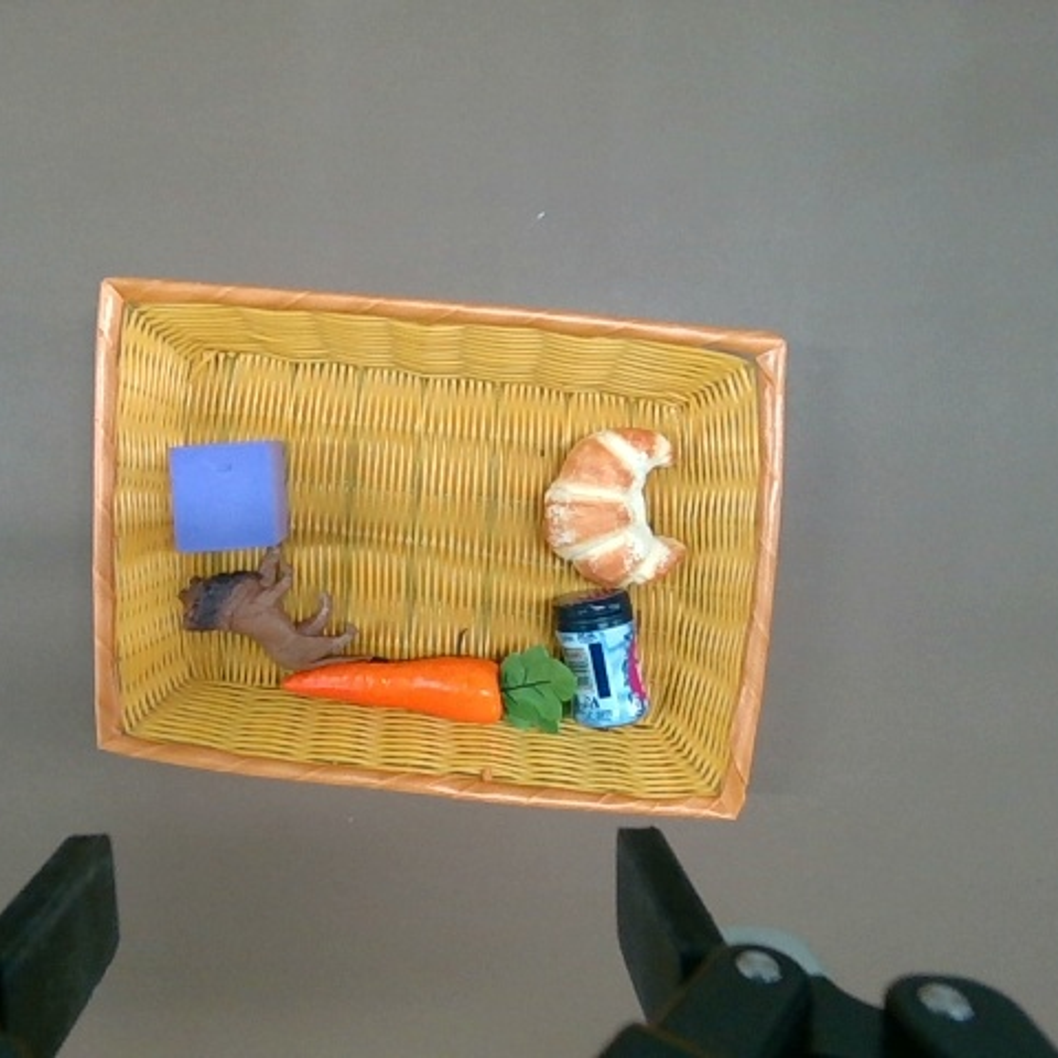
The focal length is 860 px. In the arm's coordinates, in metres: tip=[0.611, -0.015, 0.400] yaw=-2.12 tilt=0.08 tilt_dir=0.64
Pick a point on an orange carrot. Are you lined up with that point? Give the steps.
Orange carrot: pixel (452, 688)
Where the gripper would land: (447, 570)
Offset right in the image ≈ 0.004 m
Offset up in the image ≈ -0.071 m
Image right, in the arm's axes = (cos(yaw), sin(yaw)) = (cos(-2.12), sin(-2.12)) = (-0.522, -0.853)
Image up, in the arm's axes = (-sin(yaw), cos(yaw)) = (0.853, -0.522)
Move = offset right × image right + offset up × image up = 0.004 × (-0.522, -0.853) + (-0.071) × (0.853, -0.522) = (-0.063, 0.034) m
Target = tip + move = (0.611, -0.015) + (-0.063, 0.034) = (0.548, 0.019) m
Distance to move = √((-0.063)² + 0.034²) = 0.072 m
Lined up (within 0.02 m)? 0.072 ≥ 0.02, so no
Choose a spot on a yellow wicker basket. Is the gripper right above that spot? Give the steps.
Yellow wicker basket: pixel (428, 417)
Where the gripper would land: (447, 570)
Offset right in the image ≈ -0.011 m
Offset up in the image ≈ 0.099 m
Image right, in the arm's axes = (cos(yaw), sin(yaw)) = (cos(-2.12), sin(-2.12)) = (-0.522, -0.853)
Image up, in the arm's axes = (-sin(yaw), cos(yaw)) = (0.853, -0.522)
Move = offset right × image right + offset up × image up = -0.011 × (-0.522, -0.853) + 0.099 × (0.853, -0.522) = (0.090, -0.042) m
Target = tip + move = (0.611, -0.015) + (0.090, -0.042) = (0.701, -0.057) m
Distance to move = √(0.090² + (-0.042)²) = 0.099 m
Lined up (within 0.02 m)? 0.099 ≥ 0.02, so no
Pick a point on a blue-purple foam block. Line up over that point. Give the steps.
Blue-purple foam block: pixel (228, 486)
Where the gripper would land: (447, 570)
Offset right in the image ≈ -0.125 m
Offset up in the image ≈ 0.058 m
Image right, in the arm's axes = (cos(yaw), sin(yaw)) = (cos(-2.12), sin(-2.12)) = (-0.522, -0.853)
Image up, in the arm's axes = (-sin(yaw), cos(yaw)) = (0.853, -0.522)
Move = offset right × image right + offset up × image up = -0.125 × (-0.522, -0.853) + 0.058 × (0.853, -0.522) = (0.115, 0.076) m
Target = tip + move = (0.611, -0.015) + (0.115, 0.076) = (0.726, 0.061) m
Distance to move = √(0.115² + 0.076²) = 0.138 m
Already lined up (within 0.02 m)? 0.138 ≥ 0.02, so no
